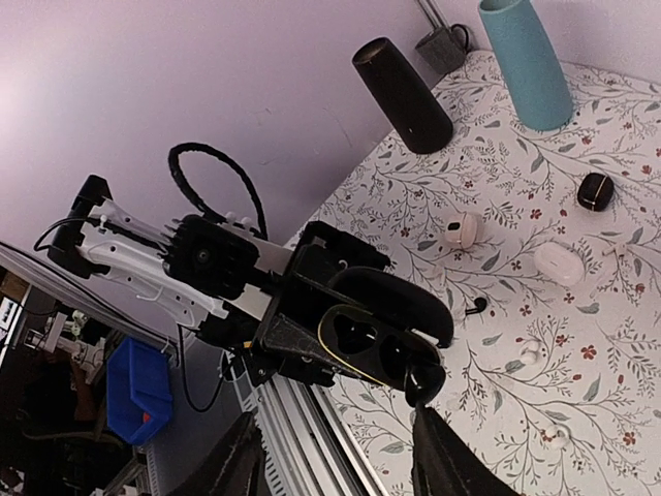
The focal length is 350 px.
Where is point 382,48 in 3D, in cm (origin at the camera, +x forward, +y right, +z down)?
(46.8, 7.6, -29.6)

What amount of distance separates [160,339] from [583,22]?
43.45 inches

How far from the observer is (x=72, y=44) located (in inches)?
17.33

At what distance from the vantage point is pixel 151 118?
576 mm

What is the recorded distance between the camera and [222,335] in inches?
21.09

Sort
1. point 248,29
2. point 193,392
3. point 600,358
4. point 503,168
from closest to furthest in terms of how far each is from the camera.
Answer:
1. point 600,358
2. point 503,168
3. point 248,29
4. point 193,392

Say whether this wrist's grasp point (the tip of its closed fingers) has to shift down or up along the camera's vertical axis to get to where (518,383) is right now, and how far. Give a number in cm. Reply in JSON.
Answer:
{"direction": "down", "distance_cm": 9.8}

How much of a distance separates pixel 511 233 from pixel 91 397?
5.407ft

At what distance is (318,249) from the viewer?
211 millimetres

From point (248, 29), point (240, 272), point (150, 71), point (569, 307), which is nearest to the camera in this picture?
point (240, 272)

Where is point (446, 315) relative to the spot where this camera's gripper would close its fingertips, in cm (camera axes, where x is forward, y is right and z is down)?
(2.5, 3.9, -2.8)

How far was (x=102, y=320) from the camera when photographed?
2.247 feet

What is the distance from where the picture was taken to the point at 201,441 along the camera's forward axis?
587 mm

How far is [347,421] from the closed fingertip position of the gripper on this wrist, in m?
0.389

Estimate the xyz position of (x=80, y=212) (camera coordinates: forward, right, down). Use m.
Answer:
(0.308, -0.268, -0.036)

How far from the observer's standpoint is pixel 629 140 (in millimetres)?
357

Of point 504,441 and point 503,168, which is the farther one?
point 503,168

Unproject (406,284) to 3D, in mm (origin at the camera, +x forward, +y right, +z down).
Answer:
(125, 27, 14)

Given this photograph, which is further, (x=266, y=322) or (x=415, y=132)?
(x=415, y=132)

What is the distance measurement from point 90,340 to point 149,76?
1.134m

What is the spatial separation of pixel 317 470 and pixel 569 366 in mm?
346

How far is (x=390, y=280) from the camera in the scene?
0.418ft

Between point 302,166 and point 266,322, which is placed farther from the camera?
point 302,166

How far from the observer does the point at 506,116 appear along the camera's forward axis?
20.92 inches

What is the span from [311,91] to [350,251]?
56.1cm

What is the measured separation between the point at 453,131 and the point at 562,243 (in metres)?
0.311

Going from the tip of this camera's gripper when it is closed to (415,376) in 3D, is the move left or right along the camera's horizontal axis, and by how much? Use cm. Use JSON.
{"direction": "right", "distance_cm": 2.8}
